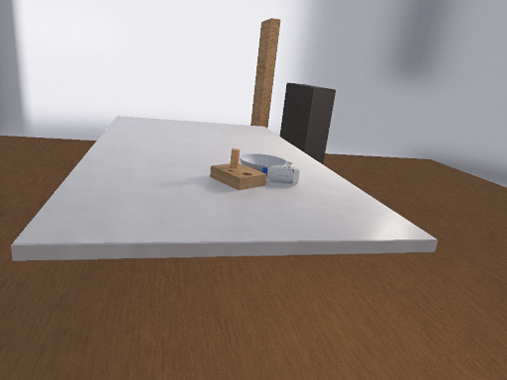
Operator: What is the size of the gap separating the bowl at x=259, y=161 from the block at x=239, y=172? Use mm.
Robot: Approx. 20 mm.
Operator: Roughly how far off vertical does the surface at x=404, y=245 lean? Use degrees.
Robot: Approx. 1°.
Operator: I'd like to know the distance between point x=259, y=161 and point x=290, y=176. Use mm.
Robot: Approx. 193 mm.
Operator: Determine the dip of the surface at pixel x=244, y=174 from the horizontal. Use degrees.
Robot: Approx. 6°.
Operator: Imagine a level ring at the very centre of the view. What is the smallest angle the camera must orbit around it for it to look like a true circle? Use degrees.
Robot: Approx. 72°.
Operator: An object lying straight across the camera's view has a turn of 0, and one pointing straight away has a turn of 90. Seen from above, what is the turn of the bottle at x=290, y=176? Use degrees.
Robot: Approx. 1°.
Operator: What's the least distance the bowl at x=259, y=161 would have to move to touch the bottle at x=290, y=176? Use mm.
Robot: Approx. 9 mm.
